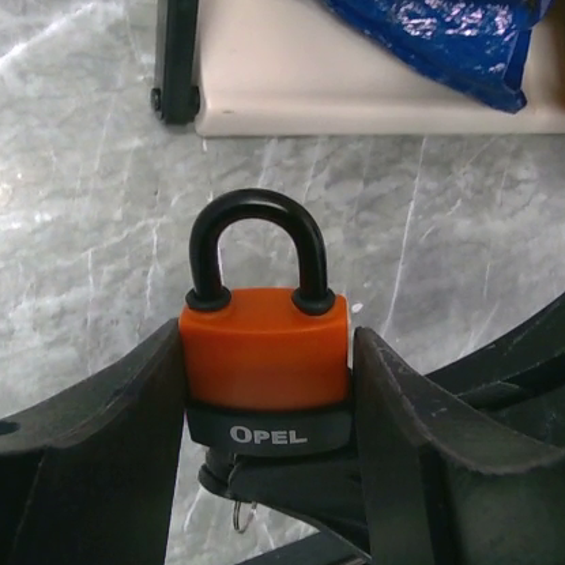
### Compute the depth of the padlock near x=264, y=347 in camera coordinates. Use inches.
5 inches

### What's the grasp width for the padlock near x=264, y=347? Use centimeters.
4 centimeters

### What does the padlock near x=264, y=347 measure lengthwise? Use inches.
3 inches

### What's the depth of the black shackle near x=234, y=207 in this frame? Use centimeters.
12 centimeters

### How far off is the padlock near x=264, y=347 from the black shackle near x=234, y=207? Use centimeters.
3 centimeters

